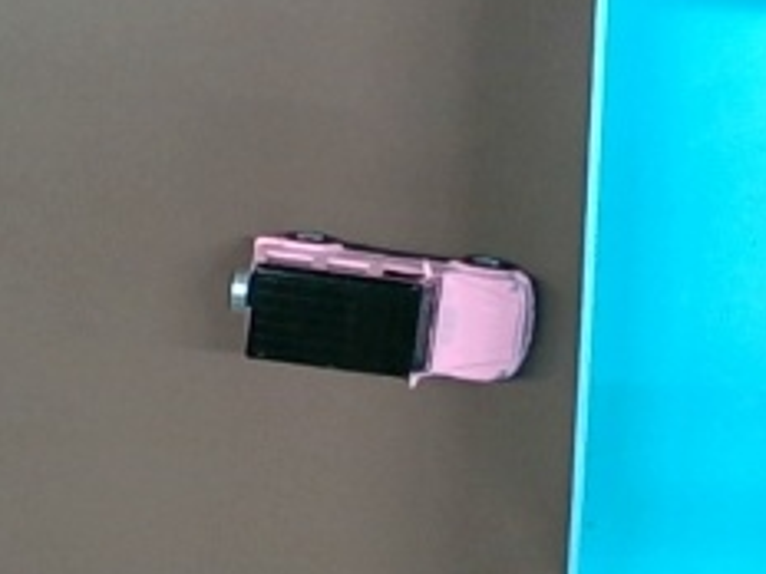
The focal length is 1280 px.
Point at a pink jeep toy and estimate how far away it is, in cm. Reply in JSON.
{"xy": [331, 305], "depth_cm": 53.4}
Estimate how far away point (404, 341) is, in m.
0.54
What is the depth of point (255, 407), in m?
0.59
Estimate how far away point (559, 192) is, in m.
0.57
